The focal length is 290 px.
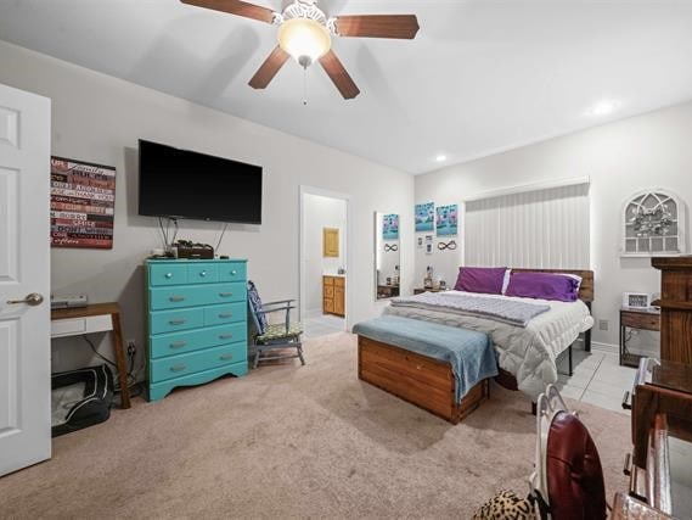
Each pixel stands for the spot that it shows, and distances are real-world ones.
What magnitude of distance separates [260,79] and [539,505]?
2634 mm

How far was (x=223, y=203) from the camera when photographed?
3009 millimetres

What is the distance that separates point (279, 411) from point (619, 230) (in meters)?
4.13

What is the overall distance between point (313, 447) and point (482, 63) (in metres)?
3.07

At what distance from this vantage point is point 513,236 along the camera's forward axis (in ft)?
13.6

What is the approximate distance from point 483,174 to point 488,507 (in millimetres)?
4505

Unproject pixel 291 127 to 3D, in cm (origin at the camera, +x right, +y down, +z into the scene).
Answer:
(-65, -160, 350)

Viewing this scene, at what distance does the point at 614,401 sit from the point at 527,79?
2792 millimetres

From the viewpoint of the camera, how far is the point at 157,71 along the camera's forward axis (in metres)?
2.47

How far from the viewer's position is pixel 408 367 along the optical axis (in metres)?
2.31

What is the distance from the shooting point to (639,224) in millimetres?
3198

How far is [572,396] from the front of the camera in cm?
242

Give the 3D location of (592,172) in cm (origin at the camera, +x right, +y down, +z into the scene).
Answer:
(301, -106, 349)

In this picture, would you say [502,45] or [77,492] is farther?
[502,45]

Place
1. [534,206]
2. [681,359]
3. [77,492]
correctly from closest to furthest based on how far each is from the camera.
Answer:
[681,359] → [77,492] → [534,206]

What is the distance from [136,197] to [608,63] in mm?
4147

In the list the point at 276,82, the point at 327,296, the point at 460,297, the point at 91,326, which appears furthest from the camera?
the point at 327,296

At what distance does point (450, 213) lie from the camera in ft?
16.1

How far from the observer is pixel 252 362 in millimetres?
3201

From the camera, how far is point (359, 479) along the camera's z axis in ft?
5.06

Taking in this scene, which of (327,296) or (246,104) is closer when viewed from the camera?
(246,104)

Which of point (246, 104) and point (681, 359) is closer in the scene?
point (681, 359)

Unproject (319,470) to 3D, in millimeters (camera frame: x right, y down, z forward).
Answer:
(-146, 1166, 1607)
